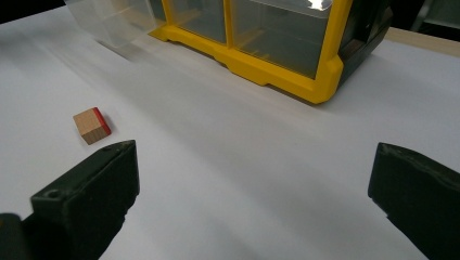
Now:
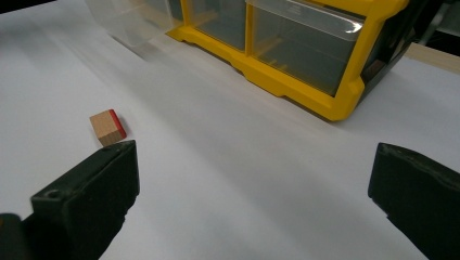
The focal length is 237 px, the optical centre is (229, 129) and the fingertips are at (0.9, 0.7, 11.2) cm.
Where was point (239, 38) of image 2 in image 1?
[221, 32]
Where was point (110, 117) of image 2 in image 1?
[93, 114]
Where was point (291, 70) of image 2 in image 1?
[273, 59]
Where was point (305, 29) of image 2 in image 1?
[285, 19]
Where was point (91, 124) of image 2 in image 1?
[75, 122]
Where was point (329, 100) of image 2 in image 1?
[310, 83]
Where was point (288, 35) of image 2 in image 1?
[269, 26]
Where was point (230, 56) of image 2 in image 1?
[213, 50]
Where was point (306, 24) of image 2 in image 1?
[279, 6]
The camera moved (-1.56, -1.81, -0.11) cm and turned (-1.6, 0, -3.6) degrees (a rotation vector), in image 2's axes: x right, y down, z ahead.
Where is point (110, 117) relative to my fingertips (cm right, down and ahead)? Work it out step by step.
Match in image 1: (93, 114)
Lens distortion: small
Corrected for the turn = (93, 114) rotated by (1.6, 0, 3.6) degrees = (94, 99)
Disparity in y = 99 - 117 = -18 px
Pixels from centre = 99 - 129 = -30 px
Depth = (focal length * move down - pixels from centre * move ahead) / disparity = (237 * (-1.81) - (-30) * (-0.11)) / (-18) = (-428.97 - 3.3) / (-18) = -432.27 / (-18) = 24.0 cm
Right of the camera ≈ -12.2 cm
Down from the camera ≈ -1.3 cm
Offset = (right, down, depth) - fingertips = (-12.2, -1.3, 24.0) - (0.9, 0.7, 11.2) = (-13.1, -2.0, 12.8) cm
Would the fingertips close on that exact spot? no
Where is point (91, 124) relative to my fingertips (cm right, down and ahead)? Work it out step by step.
Match in image 1: (75, 122)
Lens distortion: small
Corrected for the turn = (75, 122) rotated by (1.6, 0, 3.6) degrees = (76, 106)
Disparity in y = 106 - 124 = -18 px
Pixels from centre = 106 - 129 = -23 px
Depth = (focal length * move down - pixels from centre * move ahead) / disparity = (237 * (-1.81) - (-23) * (-0.11)) / (-18) = (-428.97 - 2.53) / (-18) = -431.5 / (-18) = 24.0 cm
Right of the camera ≈ -14.1 cm
Down from the camera ≈ -0.6 cm
Offset = (right, down, depth) - fingertips = (-14.1, -0.6, 24.0) - (0.9, 0.7, 11.2) = (-15.0, -1.3, 12.8) cm
Would the fingertips close on that exact spot? no
